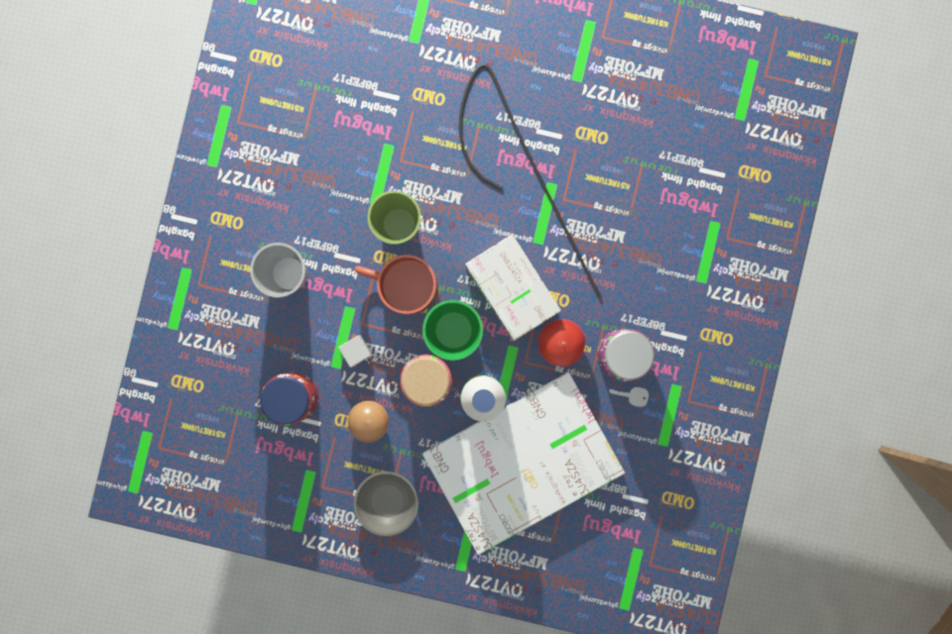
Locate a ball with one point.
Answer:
[368,421]

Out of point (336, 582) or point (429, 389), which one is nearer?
point (429, 389)

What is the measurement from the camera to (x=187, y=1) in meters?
2.765

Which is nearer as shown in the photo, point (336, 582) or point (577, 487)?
point (577, 487)

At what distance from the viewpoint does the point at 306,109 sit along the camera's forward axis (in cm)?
181.0

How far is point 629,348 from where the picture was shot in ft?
5.603

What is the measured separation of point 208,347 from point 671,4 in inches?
31.92

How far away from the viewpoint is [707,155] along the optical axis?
180.9cm

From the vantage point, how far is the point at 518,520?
177.3 centimetres

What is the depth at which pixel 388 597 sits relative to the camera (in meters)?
2.746

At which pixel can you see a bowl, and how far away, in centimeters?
[386, 503], 179.8 centimeters

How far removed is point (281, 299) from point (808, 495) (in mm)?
1423

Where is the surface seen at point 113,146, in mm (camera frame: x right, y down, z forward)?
(-778, -367, 2760)

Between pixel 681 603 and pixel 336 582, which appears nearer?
pixel 681 603

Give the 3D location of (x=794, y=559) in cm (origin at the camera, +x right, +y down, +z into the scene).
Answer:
(68.1, 51.8, 274.8)

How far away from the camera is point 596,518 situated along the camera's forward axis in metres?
1.802

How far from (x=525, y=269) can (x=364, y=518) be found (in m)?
0.410

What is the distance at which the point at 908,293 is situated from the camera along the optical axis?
2.756 metres

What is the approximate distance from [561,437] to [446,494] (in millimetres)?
177
